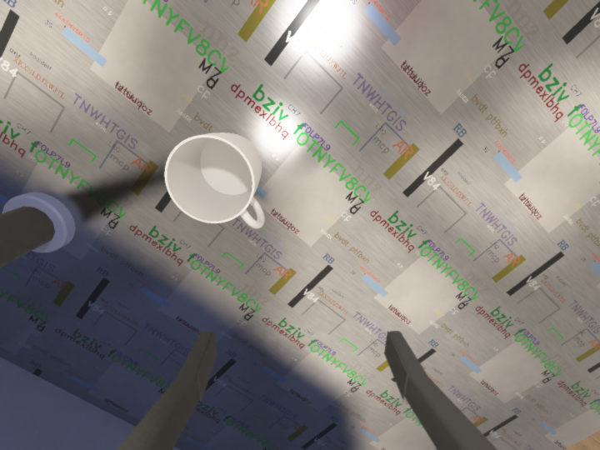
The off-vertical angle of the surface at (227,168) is 90 degrees.
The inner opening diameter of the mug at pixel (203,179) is 9.2 cm.
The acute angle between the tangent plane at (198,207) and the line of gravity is 1 degree.
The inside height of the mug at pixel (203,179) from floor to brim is 10.0 cm.
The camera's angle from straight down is 21 degrees.
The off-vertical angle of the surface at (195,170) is 4 degrees.
